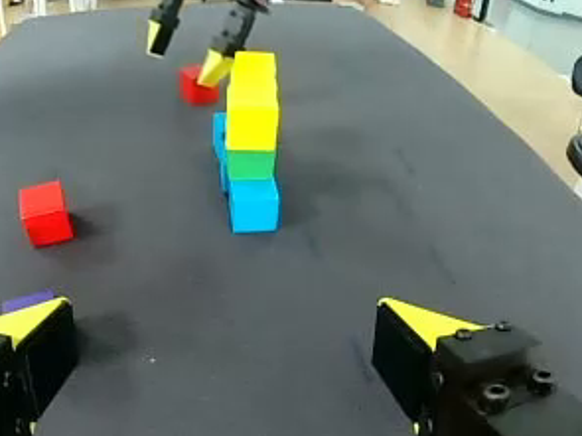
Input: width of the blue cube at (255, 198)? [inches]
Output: approx. 1.3 in
